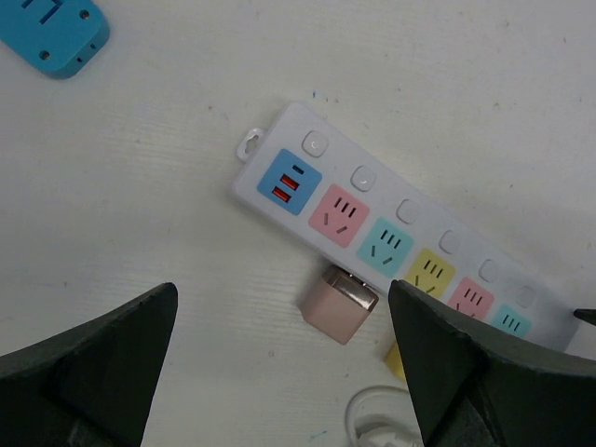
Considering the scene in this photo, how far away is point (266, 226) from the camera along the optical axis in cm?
27.1

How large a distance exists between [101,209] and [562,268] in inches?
15.11

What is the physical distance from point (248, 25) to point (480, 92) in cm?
19.4

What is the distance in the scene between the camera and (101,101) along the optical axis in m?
0.245

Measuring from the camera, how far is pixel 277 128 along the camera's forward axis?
0.795 feet

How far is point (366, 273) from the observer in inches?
10.23

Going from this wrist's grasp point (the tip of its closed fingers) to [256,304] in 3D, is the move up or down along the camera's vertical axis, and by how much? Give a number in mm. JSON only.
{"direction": "down", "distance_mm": 34}

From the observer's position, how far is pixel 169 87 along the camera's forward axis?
0.253m

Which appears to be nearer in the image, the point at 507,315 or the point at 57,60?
the point at 57,60

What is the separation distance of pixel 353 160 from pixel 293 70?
83 mm

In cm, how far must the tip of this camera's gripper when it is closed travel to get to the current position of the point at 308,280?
13.3

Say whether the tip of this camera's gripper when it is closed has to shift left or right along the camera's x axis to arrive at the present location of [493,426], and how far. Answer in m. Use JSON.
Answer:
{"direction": "right", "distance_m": 0.046}

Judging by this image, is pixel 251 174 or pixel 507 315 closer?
pixel 251 174

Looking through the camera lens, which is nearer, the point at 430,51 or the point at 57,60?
the point at 57,60

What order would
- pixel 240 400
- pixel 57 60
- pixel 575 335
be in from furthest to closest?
pixel 575 335, pixel 240 400, pixel 57 60

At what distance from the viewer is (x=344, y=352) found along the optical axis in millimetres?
288

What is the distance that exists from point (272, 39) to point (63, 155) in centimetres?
16.7

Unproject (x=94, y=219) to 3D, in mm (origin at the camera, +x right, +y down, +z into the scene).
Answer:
(-144, -5, 248)

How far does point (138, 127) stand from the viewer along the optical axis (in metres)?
0.250

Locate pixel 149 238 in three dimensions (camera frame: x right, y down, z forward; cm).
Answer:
(-10.9, 0.9, 25.6)

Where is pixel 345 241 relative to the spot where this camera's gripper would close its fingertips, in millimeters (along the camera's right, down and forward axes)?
(37, -14, 106)

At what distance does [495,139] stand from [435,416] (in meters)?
0.271

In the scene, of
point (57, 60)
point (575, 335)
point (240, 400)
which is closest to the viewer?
point (57, 60)

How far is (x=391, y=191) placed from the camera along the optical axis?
0.260 meters

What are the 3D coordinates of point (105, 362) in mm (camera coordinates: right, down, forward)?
(-51, 35, 92)

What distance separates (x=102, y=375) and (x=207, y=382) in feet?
0.642

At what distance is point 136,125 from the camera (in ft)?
0.820
